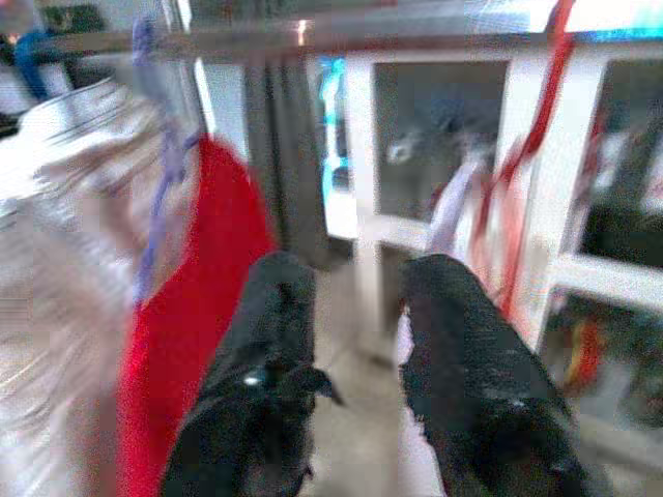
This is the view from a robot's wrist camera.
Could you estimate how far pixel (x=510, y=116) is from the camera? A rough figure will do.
about 69 cm
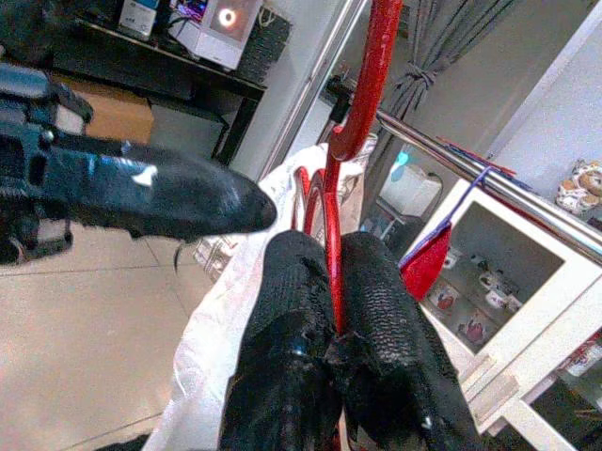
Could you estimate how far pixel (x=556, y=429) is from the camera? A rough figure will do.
about 89 cm
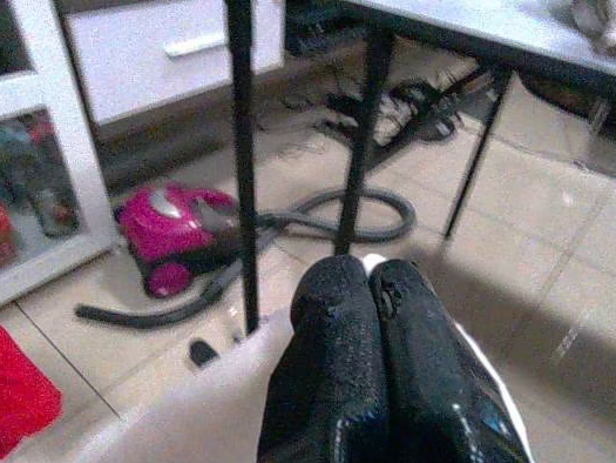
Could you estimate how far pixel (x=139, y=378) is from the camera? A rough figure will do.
about 92 cm
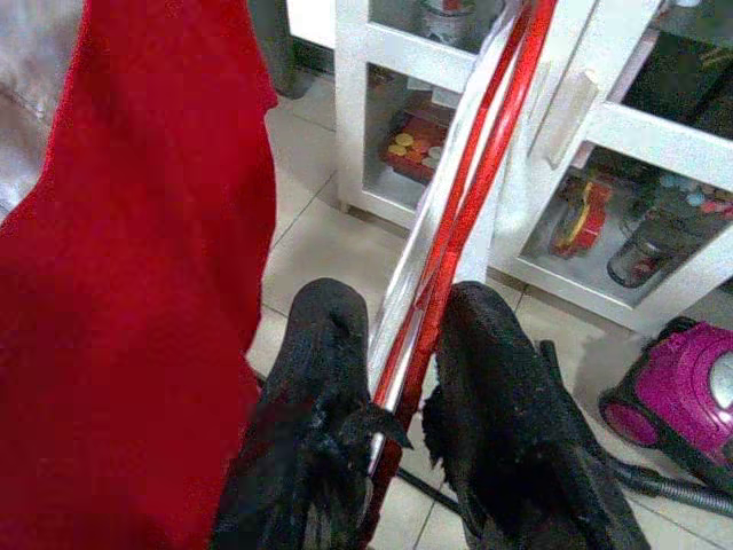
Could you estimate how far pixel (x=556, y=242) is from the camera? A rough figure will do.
about 95 cm
